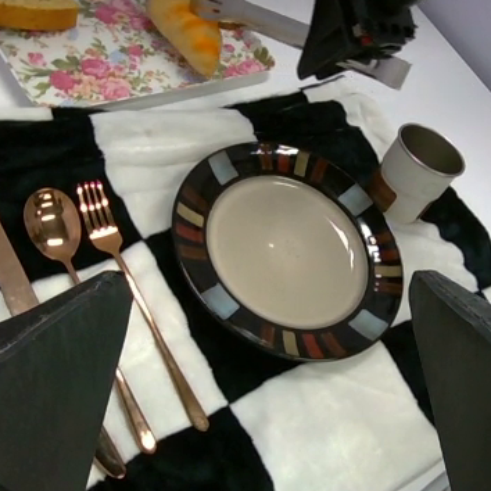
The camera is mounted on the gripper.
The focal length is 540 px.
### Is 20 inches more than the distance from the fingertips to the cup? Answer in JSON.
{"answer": true}

